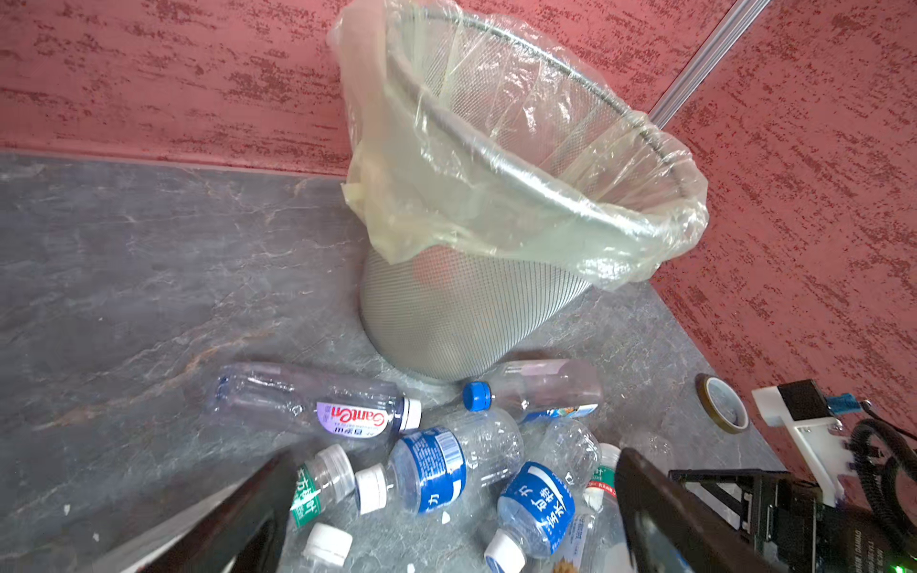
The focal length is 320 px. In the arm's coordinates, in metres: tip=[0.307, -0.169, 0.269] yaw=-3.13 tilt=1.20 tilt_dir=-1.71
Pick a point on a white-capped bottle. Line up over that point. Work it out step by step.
White-capped bottle: at (463, 454)
Spot straight below the gripper: (351, 541)
Offset right in the picture: about 0.088 m
Offset up in the picture: about 0.060 m
Picture right, in the arm's axes = (cos(yaw), sin(yaw)) = (cos(-3.13), sin(-3.13)) = (-1.000, -0.012)
Picture up, in the arm's axes = (-sin(yaw), cos(yaw)) = (0.012, -1.000)
Move = offset right * picture right + offset up * picture up = 0.088 * (-1.000, -0.012) + 0.060 * (0.012, -1.000) = (-0.087, -0.061) m
New position = tip + move = (0.307, -0.169) + (-0.087, -0.061) = (0.220, -0.230) m
Length of the move = sqrt((-0.087)^2 + (-0.061)^2) = 0.106 m
Lined up before moving (within 0.02 m)? 0.106 >= 0.02, so no
